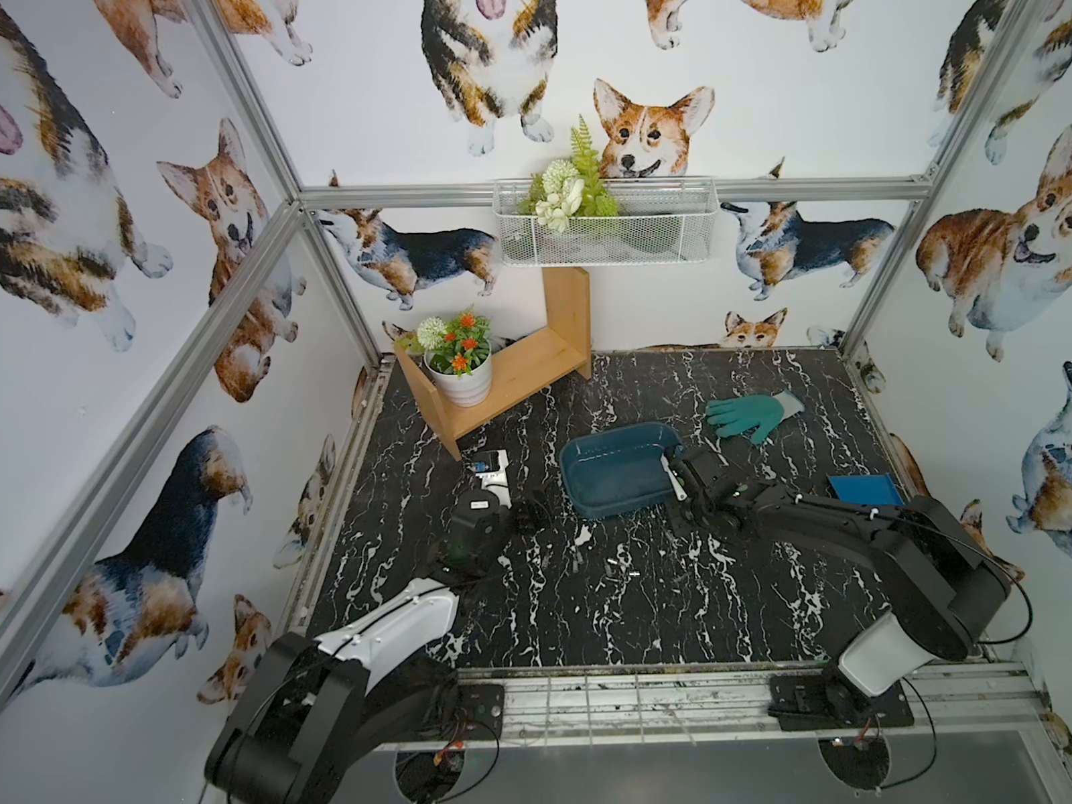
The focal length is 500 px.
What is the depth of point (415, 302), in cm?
115.6
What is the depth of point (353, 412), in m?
1.184
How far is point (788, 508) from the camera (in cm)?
60.7
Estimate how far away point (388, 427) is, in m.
1.107
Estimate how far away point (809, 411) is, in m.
1.124
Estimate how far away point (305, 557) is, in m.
0.968
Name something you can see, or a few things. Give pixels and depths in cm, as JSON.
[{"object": "wooden shelf", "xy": [529, 362], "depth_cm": 116.2}, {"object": "green work glove", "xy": [762, 415], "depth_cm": 110.1}, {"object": "white pot with flowers", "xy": [457, 350], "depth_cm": 94.4}]
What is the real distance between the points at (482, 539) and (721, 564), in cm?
45.7
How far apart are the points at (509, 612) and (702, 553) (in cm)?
35.6
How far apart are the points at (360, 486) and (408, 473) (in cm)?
9.5
